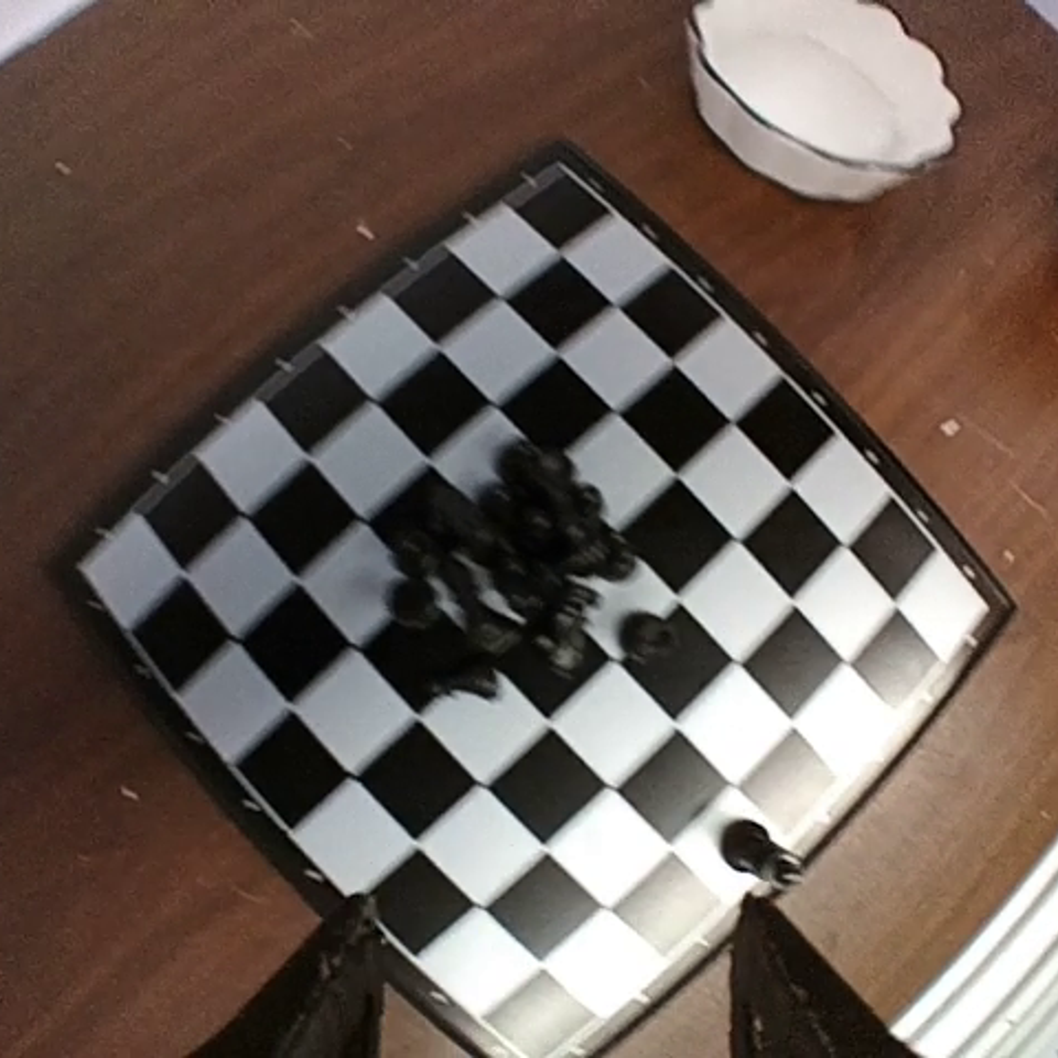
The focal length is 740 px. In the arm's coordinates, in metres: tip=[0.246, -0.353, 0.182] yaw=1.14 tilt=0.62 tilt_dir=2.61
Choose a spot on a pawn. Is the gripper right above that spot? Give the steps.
Pawn: pixel (748, 849)
Where the gripper would land: (523, 793)
Gap right in the image ≈ 0.078 m
Gap up in the image ≈ -0.020 m
Image right, in the arm's axes = (cos(yaw), sin(yaw)) = (cos(1.14), sin(1.14)) = (0.418, 0.909)
Image up, in the arm's axes = (-sin(yaw), cos(yaw)) = (-0.909, 0.418)
Move = gap right × image right + gap up × image up = 0.078 × (0.418, 0.909) + (-0.020) × (-0.909, 0.418) = (0.051, 0.063) m
New position = tip + move = (0.246, -0.353) + (0.051, 0.063) = (0.297, -0.290) m
Distance to move = √(0.051² + 0.063²) = 0.081 m
Lined up (within 0.02 m)? 0.081 ≥ 0.02, so no
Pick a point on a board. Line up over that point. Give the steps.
Board: pixel (534, 832)
Where the gripper would land: (523, 793)
Gap right in the image ≈ 0.004 m
Gap up in the image ≈ -0.014 m
Image right, in the arm's axes = (cos(yaw), sin(yaw)) = (cos(1.14), sin(1.14)) = (0.418, 0.909)
Image up, in the arm's axes = (-sin(yaw), cos(yaw)) = (-0.909, 0.418)
Move = gap right × image right + gap up × image up = 0.004 × (0.418, 0.909) + (-0.014) × (-0.909, 0.418) = (0.014, -0.002) m
New position = tip + move = (0.246, -0.353) + (0.014, -0.002) = (0.260, -0.355) m
Distance to move = √(0.014² + (-0.002)²) = 0.014 m
Already lined up (within 0.02 m)? 0.014 < 0.02, so yes
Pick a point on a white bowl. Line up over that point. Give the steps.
White bowl: pixel (818, 89)
Where the gripper would land: (523, 793)
Gap right in the image ≈ 0.146 m
Gap up in the image ≈ 0.331 m
Image right, in the arm's axes = (cos(yaw), sin(yaw)) = (cos(1.14), sin(1.14)) = (0.418, 0.909)
Image up, in the arm's axes = (-sin(yaw), cos(yaw)) = (-0.909, 0.418)
Move = gap right × image right + gap up × image up = 0.146 × (0.418, 0.909) + 0.331 × (-0.909, 0.418) = (-0.240, 0.271) m
New position = tip + move = (0.246, -0.353) + (-0.240, 0.271) = (0.006, -0.082) m
Distance to move = √((-0.240)² + 0.271²) = 0.362 m
Already lined up (within 0.02 m)? 0.362 ≥ 0.02, so no
